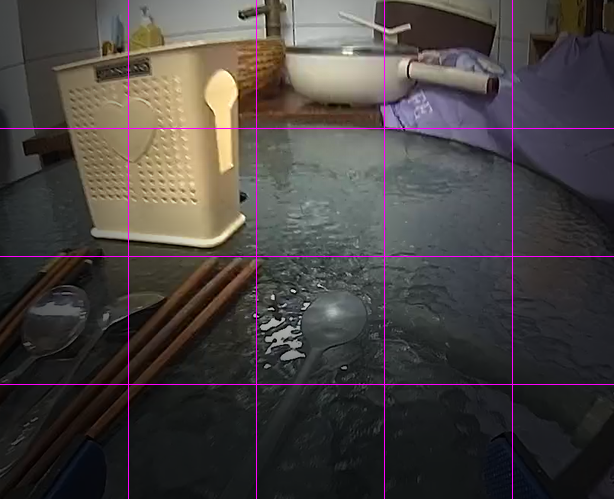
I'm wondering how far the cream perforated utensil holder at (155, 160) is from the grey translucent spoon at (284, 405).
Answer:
219 millimetres.
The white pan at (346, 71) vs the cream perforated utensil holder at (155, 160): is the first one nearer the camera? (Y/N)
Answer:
N.
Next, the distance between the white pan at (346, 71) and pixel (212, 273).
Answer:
671 millimetres.
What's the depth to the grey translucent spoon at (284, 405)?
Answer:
213 millimetres.
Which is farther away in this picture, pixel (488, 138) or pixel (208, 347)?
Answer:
Pixel (488, 138).
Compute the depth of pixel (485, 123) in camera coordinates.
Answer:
806 millimetres.
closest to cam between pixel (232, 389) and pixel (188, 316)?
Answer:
Pixel (232, 389).
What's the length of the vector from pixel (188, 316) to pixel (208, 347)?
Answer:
27 millimetres.
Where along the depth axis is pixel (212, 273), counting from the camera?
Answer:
325 millimetres.
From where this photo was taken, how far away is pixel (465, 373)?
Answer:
229 millimetres.
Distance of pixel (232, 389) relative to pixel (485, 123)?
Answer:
754 millimetres.
